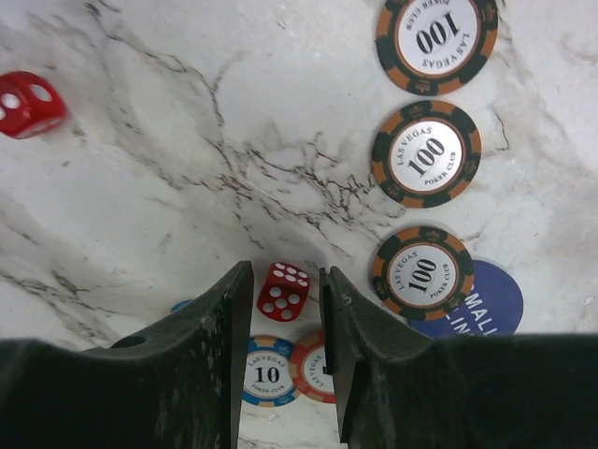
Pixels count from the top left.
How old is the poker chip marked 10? Can't tell from the photo.
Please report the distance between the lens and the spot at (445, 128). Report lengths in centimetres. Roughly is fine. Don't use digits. Thirteen centimetres
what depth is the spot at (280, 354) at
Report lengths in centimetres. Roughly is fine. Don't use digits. Seventeen centimetres
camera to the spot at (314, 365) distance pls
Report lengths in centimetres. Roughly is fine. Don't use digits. Seventeen centimetres
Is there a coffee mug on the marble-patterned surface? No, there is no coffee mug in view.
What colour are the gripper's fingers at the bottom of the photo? The gripper's fingers are black.
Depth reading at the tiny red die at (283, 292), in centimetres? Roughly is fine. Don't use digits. Fifteen centimetres
